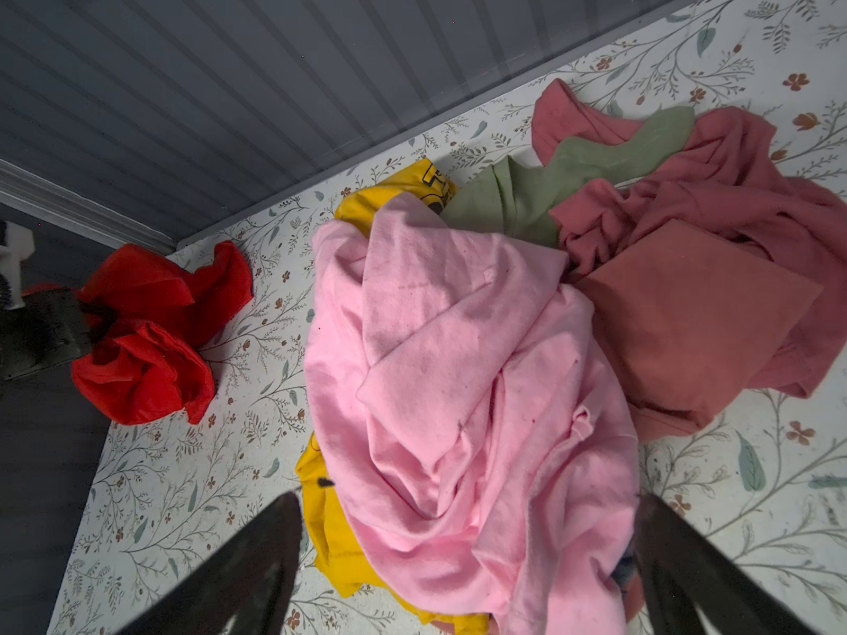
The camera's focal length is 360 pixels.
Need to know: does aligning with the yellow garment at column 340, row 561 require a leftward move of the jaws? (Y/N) Y
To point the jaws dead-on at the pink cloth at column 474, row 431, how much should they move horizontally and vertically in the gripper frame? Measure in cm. right: 0.5 cm; down: 6.9 cm
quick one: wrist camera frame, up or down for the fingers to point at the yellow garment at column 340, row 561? down
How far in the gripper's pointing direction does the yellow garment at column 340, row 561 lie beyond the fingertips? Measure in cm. 11.3 cm
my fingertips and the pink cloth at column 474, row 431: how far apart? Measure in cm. 12.0 cm
